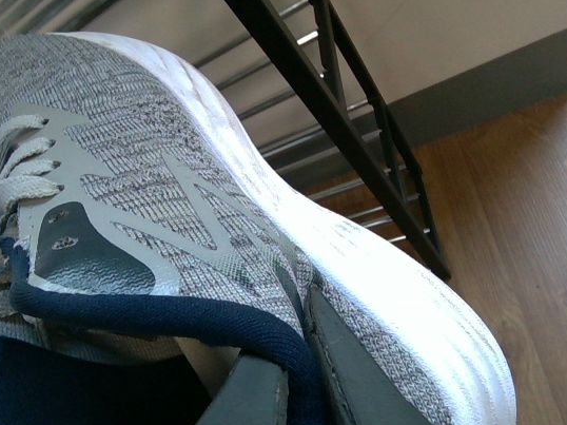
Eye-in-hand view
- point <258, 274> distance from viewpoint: 8.3 centimeters
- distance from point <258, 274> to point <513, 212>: 59.5 centimeters
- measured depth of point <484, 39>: 50.7 centimeters
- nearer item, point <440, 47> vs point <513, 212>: point <440, 47>
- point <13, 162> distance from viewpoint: 11.7 centimeters
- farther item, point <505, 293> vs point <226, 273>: point <505, 293>
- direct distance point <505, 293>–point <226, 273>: 56.5 centimeters
